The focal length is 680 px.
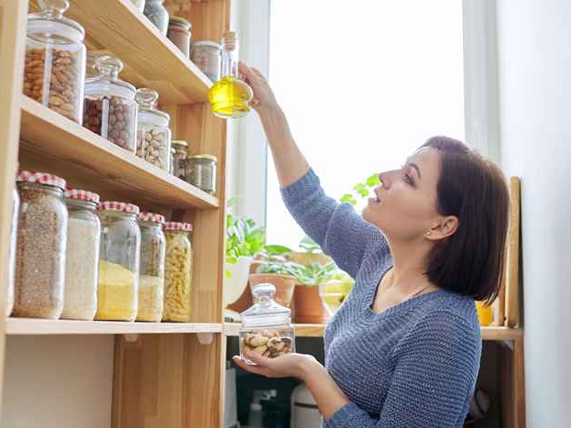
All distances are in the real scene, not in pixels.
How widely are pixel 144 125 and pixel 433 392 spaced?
70cm

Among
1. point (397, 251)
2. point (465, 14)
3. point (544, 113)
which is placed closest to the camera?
point (544, 113)

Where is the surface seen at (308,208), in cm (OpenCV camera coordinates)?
(5, -1, 151)

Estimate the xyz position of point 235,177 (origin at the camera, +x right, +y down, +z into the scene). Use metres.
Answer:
(-0.18, -0.13, 2.36)

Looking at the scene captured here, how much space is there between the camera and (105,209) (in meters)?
1.14

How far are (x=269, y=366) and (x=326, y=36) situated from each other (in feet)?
4.87

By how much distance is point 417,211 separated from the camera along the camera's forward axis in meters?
1.27

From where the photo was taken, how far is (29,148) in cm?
109

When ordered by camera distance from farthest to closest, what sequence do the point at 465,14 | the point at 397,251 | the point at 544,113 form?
the point at 465,14
the point at 397,251
the point at 544,113

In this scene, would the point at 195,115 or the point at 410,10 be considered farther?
the point at 410,10

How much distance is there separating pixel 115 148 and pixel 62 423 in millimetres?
616

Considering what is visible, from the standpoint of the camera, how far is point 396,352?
45.7 inches

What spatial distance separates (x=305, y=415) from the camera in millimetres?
1988

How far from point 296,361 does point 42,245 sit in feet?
1.75

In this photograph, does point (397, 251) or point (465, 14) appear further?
point (465, 14)

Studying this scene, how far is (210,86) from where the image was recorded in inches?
57.7

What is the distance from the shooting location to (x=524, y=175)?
1.50 metres

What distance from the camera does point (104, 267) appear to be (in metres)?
1.11

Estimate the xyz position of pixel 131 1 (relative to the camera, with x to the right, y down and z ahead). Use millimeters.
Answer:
(-278, -383, 1223)

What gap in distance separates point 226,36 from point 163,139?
0.24m

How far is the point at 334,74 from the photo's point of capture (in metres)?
2.37

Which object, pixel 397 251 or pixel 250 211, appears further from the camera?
pixel 250 211

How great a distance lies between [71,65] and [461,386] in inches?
31.0
